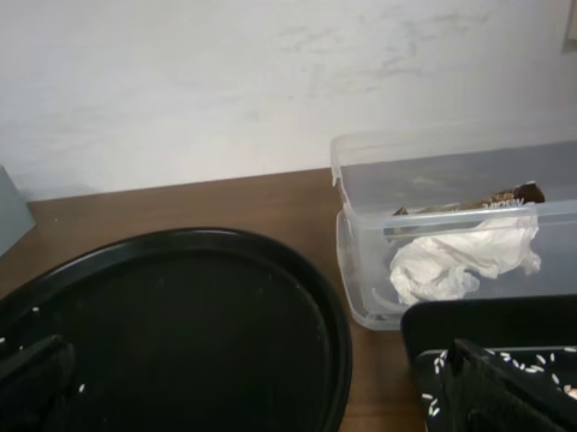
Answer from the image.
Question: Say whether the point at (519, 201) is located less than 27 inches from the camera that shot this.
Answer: yes

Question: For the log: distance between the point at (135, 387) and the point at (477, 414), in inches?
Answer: Estimated: 11.0 inches.

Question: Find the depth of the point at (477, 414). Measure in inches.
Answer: Estimated at 3.3 inches.

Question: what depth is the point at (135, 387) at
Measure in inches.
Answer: I'd say 11.6 inches.

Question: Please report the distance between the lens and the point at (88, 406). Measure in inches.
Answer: It's 11.2 inches away.

